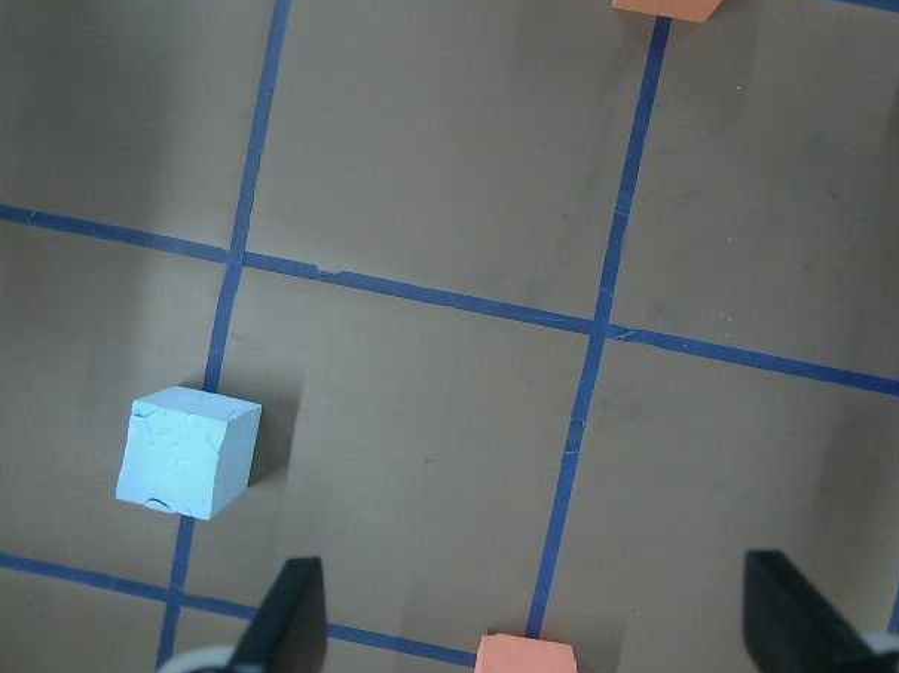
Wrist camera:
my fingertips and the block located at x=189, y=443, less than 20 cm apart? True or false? false
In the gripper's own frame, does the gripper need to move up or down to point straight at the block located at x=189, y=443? down
